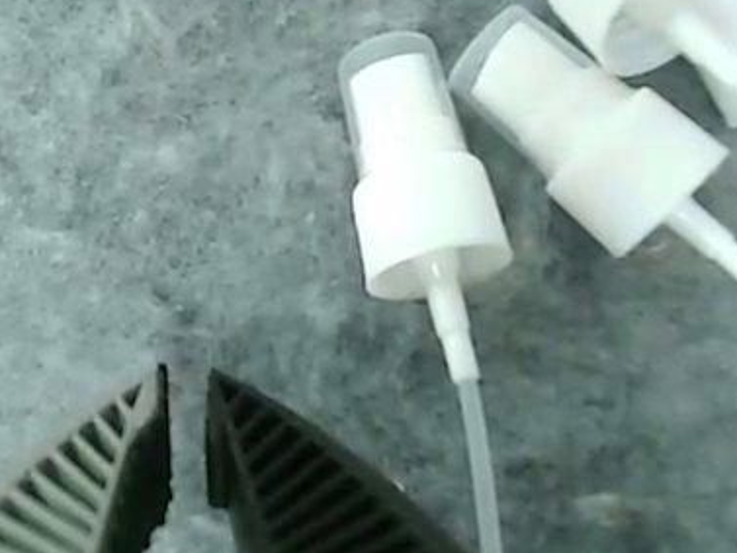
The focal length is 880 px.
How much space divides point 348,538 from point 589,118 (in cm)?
7.1

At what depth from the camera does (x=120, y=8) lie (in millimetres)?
152

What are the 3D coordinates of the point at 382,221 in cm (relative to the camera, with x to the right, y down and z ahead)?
(0.2, -0.8, 12.6)

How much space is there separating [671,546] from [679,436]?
0.02 metres

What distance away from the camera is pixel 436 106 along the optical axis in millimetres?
134

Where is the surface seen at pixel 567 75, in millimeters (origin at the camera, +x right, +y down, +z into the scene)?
(29, -30, 137)

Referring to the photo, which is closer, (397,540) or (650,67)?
(397,540)

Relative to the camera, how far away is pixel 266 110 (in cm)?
14.9

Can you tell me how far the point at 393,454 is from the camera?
0.14 meters

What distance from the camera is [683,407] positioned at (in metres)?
0.14

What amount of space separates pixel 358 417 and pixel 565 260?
40 mm

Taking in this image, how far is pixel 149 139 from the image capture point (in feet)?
0.49

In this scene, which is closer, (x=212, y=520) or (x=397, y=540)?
(x=397, y=540)

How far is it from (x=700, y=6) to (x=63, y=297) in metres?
0.11

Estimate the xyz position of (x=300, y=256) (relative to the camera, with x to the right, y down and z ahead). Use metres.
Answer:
(-0.011, -0.003, 0.144)

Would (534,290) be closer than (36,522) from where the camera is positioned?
No

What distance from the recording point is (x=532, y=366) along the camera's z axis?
13.9cm

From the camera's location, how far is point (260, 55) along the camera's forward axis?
150mm

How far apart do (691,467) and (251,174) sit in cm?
8.2

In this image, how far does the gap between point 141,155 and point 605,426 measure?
8.7 cm

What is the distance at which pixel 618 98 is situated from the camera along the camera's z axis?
0.13 m
